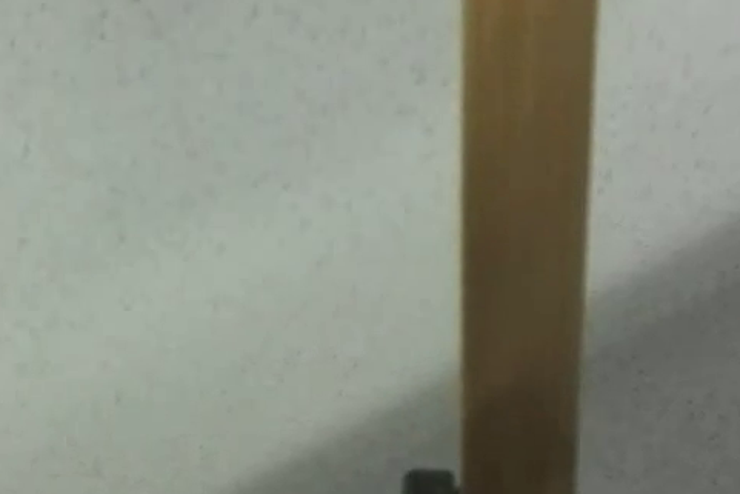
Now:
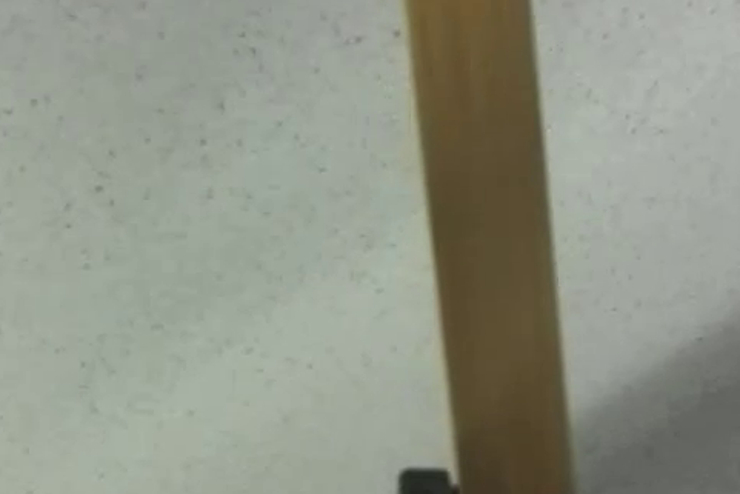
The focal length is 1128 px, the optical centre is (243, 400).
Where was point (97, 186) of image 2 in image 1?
out of view
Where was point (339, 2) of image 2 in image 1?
out of view
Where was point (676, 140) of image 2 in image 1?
out of view
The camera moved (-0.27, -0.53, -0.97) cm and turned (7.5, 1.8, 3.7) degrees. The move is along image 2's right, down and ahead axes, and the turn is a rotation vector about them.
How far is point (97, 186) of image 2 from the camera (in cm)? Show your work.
Match in image 1: out of view, so can't triangulate
Estimated depth ≈ 33.7 cm
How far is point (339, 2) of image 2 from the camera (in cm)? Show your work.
Match in image 1: out of view, so can't triangulate
Estimated depth ≈ 31.5 cm
